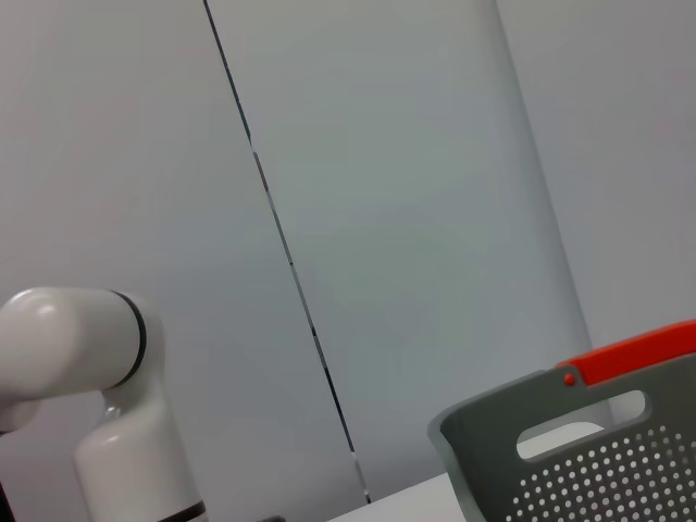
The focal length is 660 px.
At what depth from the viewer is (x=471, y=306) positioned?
33.80 inches

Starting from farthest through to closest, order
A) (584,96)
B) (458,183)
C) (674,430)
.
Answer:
(458,183) → (584,96) → (674,430)

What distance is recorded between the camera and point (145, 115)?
76.5 centimetres

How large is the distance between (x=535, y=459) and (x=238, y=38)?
0.559 metres

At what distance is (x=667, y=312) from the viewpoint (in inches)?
28.47

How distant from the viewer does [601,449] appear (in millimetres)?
518

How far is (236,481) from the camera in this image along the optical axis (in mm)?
817

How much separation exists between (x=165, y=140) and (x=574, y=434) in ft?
2.014

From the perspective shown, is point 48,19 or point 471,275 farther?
point 471,275

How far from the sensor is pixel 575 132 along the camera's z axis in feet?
2.446

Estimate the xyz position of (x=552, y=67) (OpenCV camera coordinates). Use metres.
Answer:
(0.223, -0.221, 0.744)

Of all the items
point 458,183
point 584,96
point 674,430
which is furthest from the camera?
point 458,183

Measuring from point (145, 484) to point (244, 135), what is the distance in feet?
1.498

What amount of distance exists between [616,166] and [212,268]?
1.551 feet

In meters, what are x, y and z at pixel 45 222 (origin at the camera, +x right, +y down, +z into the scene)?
(-0.351, -0.049, 0.756)

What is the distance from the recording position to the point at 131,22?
752 millimetres

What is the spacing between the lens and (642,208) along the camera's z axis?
705 millimetres

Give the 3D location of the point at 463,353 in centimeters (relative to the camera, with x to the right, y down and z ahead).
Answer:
(14.4, 11.7, 86.5)

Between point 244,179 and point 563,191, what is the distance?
0.383 metres

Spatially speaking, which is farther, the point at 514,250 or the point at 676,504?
the point at 514,250

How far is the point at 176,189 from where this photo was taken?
2.553 feet

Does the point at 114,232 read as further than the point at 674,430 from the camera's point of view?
Yes

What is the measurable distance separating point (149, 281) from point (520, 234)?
465 millimetres
